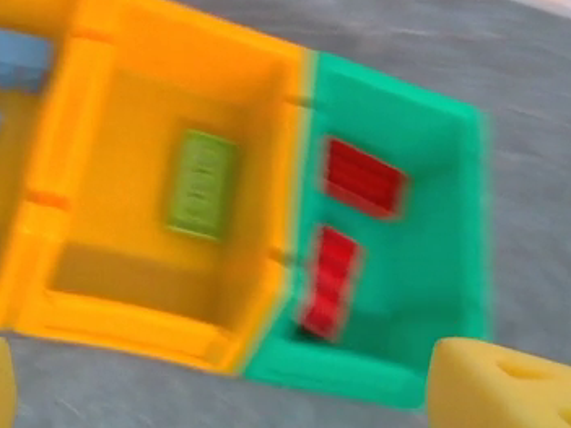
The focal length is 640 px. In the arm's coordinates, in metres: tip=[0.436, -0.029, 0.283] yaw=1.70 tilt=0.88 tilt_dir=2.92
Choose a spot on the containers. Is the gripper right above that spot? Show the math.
Containers: at (47, 165)
Going straight down, the gripper lands at: (26, 369)
Offset right in the image ≈ -0.007 m (as if seen from straight overhead; perspective puts the point's pixel right of the landing spot)
Offset up in the image ≈ 0.089 m
Image right, in the arm's axes = (cos(yaw), sin(yaw)) = (cos(1.70), sin(1.70)) = (-0.129, 0.992)
Image up, in the arm's axes = (-sin(yaw), cos(yaw)) = (-0.992, -0.129)
Move = offset right * image right + offset up * image up = -0.007 * (-0.129, 0.992) + 0.089 * (-0.992, -0.129) = (-0.087, -0.018) m
Target = tip + move = (0.436, -0.029) + (-0.087, -0.018) = (0.349, -0.047) m
Distance to move = sqrt((-0.087)^2 + (-0.018)^2) = 0.089 m
Lined up (within 0.02 m)? 0.089 >= 0.02, so no
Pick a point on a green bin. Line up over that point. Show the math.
Green bin: at (464, 227)
Going straight down, the gripper lands at: (26, 369)
Offset right in the image ≈ 0.232 m
Offset up in the image ≈ 0.077 m
Image right, in the arm's axes = (cos(yaw), sin(yaw)) = (cos(1.70), sin(1.70)) = (-0.129, 0.992)
Image up, in the arm's axes = (-sin(yaw), cos(yaw)) = (-0.992, -0.129)
Move = offset right * image right + offset up * image up = 0.232 * (-0.129, 0.992) + 0.077 * (-0.992, -0.129) = (-0.106, 0.220) m
Target = tip + move = (0.436, -0.029) + (-0.106, 0.220) = (0.330, 0.191) m
Distance to move = sqrt((-0.106)^2 + 0.220^2) = 0.244 m
Lined up already (within 0.02 m)? 0.244 >= 0.02, so no
